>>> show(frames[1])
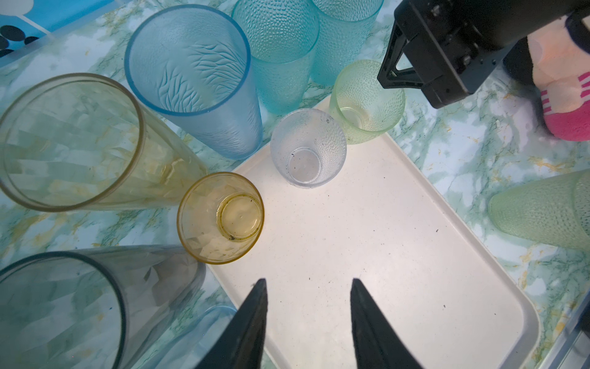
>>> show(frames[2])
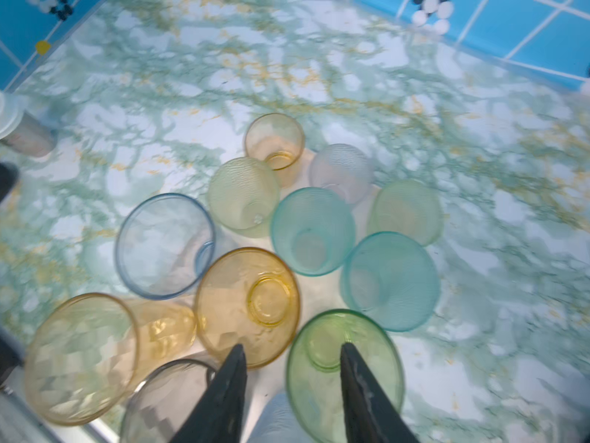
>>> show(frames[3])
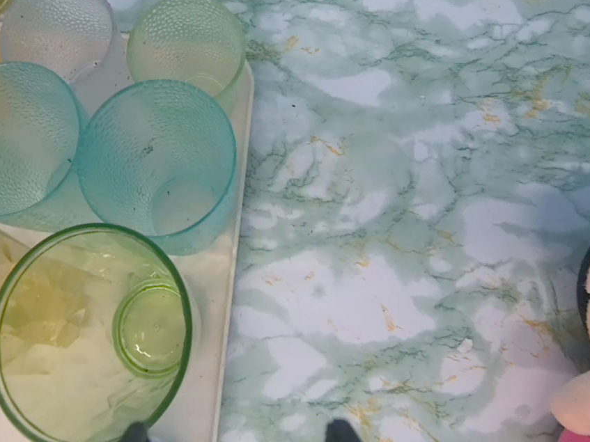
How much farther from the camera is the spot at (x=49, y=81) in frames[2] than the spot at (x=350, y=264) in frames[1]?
175 mm
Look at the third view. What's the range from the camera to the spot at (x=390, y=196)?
354 mm
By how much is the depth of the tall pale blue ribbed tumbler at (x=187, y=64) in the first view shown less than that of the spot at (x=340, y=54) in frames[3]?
186 mm
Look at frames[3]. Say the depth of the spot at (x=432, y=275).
347 mm
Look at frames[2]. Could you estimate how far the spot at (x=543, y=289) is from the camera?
322 mm
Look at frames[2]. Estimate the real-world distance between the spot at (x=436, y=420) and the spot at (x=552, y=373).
150 mm
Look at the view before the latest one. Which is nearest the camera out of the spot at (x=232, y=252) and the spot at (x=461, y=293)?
the spot at (x=232, y=252)
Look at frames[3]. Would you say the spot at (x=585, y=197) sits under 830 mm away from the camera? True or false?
true
